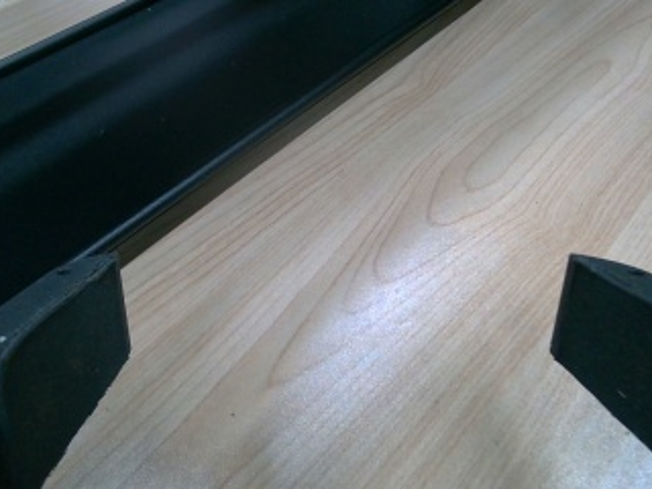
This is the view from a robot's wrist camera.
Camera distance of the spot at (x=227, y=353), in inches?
6.6 inches
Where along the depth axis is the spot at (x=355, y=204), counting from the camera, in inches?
8.2 inches
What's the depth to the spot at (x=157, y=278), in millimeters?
189 millimeters
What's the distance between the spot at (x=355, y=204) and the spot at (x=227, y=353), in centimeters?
9.0 centimeters
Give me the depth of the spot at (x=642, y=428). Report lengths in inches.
3.3 inches
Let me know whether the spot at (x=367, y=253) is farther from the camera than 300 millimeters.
no
